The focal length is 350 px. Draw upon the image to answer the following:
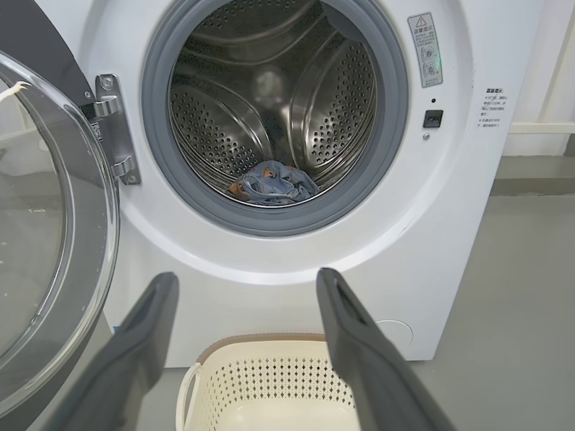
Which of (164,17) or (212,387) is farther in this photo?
(212,387)

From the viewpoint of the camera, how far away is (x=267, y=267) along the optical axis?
52.0cm

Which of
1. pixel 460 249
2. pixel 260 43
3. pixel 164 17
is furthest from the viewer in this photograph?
pixel 260 43

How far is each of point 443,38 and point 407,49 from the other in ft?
0.13

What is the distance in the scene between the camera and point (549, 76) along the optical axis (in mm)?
1180

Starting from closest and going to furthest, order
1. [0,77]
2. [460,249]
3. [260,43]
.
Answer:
1. [0,77]
2. [460,249]
3. [260,43]

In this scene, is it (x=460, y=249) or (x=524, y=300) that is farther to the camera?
(x=524, y=300)

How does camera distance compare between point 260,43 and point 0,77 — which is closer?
point 0,77

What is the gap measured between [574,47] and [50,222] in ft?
4.96

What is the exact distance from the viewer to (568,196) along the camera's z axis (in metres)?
1.25

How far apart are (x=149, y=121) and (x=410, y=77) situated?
12.03 inches

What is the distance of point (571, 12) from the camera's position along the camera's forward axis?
1.09m

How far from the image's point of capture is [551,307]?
0.76 metres

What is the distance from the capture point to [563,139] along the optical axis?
4.463 ft

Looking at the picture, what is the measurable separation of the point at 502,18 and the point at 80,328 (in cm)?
49.2

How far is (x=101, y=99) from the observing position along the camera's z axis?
37.3 centimetres

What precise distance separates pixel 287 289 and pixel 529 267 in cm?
68.9

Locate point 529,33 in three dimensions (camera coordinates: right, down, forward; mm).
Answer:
(252, -190, 375)

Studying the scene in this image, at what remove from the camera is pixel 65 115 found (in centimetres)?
23.6

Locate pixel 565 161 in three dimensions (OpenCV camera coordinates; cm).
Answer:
(102.3, -20.1, 133.8)

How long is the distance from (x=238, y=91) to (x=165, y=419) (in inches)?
23.87

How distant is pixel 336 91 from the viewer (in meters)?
0.68

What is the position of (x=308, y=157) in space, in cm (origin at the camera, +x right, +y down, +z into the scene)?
(4.3, -12.1, 74.1)
